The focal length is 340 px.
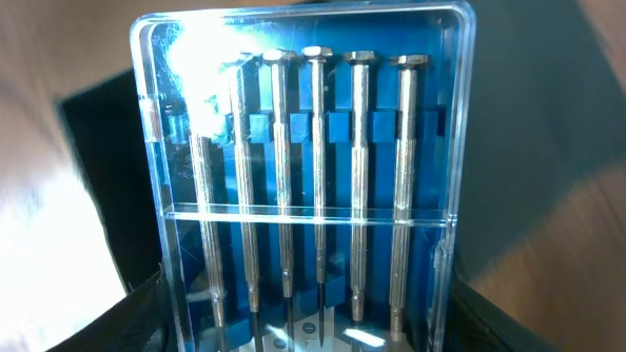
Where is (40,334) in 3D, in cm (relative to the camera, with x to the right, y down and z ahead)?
(-21.0, 12.2, 25.4)

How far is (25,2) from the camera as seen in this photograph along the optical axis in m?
0.267

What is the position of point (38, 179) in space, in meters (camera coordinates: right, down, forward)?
(-0.217, 0.003, 0.260)

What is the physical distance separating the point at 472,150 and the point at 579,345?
19.0 centimetres

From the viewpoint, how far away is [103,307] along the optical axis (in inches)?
10.25

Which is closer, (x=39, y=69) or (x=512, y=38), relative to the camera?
(x=39, y=69)

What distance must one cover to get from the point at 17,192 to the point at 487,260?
1.271 ft

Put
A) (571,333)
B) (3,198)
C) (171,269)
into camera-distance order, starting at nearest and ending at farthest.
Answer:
(171,269)
(3,198)
(571,333)

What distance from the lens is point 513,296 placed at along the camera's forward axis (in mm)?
296

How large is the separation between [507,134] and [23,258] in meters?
0.410

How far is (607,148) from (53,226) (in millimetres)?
473

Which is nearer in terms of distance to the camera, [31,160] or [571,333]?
[31,160]

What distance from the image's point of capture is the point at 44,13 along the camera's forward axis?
26.8 centimetres

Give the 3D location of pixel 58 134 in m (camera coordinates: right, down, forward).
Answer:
(-0.204, -0.033, 0.264)

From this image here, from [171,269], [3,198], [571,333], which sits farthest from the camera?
[571,333]

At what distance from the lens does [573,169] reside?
1.006 ft

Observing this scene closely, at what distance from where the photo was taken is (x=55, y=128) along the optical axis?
0.264 meters

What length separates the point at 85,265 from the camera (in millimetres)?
261

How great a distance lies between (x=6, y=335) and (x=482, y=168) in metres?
0.404

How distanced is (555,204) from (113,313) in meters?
0.347

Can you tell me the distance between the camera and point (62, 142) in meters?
0.264

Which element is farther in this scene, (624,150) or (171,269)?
(624,150)

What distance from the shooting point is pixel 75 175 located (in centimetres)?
26.3
